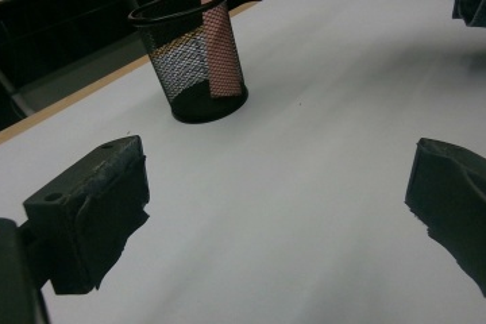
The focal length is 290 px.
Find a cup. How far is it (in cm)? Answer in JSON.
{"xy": [196, 64], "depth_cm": 25.9}
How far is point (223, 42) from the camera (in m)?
0.26
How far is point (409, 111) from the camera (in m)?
0.24
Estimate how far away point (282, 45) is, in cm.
40.9
